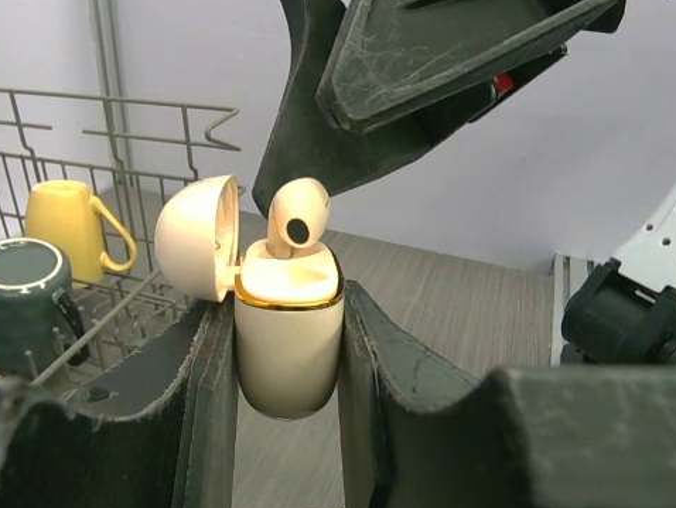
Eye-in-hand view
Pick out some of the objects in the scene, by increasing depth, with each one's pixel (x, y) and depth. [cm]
- white earbud: [299, 212]; 12.2 cm
- yellow mug: [65, 214]; 56.0 cm

